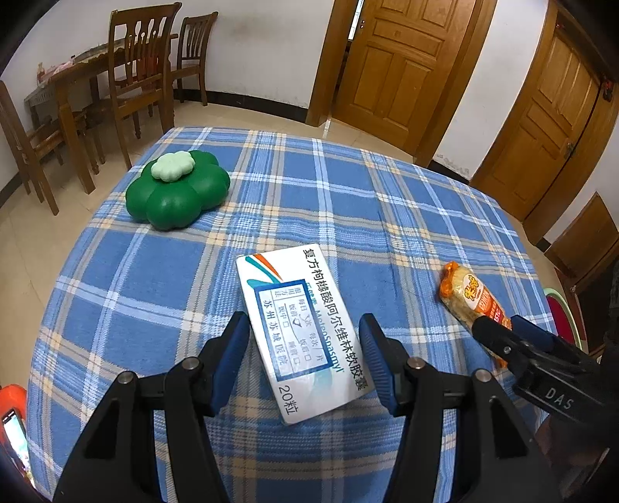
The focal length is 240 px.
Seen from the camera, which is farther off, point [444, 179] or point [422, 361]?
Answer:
point [444, 179]
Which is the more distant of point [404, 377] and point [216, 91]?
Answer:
point [216, 91]
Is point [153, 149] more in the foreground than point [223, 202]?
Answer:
no
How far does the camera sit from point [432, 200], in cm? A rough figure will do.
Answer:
approx. 27 centimeters
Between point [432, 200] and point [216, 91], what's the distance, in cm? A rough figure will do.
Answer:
approx. 218 centimeters
